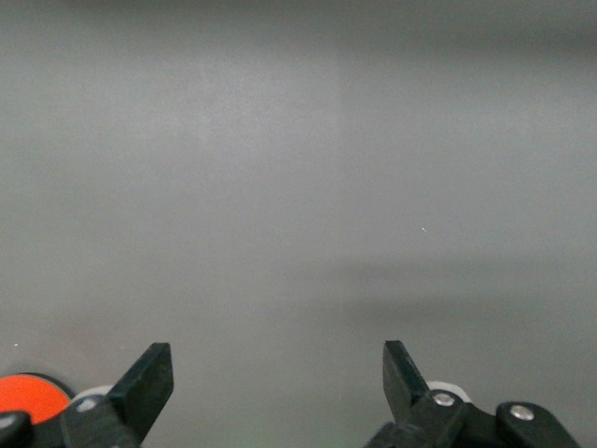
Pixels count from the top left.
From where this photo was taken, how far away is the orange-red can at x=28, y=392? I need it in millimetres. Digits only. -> 607
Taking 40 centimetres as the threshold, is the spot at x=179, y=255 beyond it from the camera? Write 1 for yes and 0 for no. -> 1
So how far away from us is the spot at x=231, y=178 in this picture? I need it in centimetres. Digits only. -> 57.7
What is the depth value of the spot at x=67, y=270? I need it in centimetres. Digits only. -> 60.1
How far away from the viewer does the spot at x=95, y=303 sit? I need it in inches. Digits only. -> 24.0
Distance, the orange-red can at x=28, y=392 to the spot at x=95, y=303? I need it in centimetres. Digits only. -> 18.7
